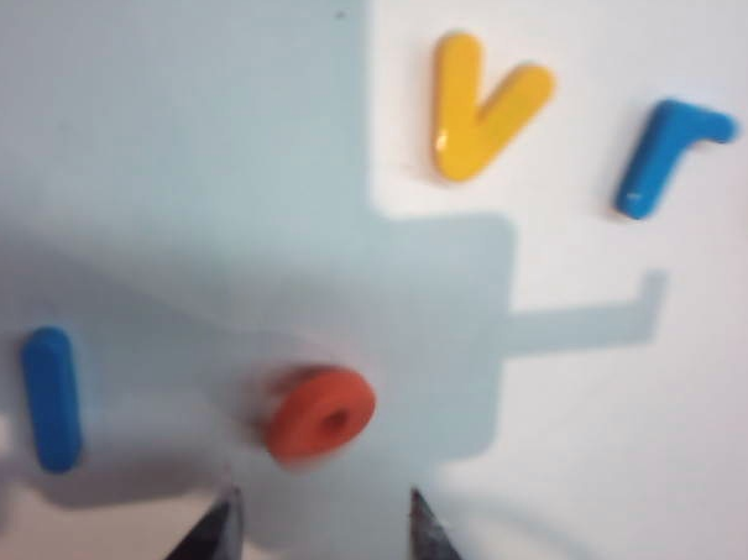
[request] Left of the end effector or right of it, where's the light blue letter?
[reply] right
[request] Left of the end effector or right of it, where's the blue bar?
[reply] left
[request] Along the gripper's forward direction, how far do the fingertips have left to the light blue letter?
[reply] 4.8 centimeters
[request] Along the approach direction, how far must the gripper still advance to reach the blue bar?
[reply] 2.1 centimeters
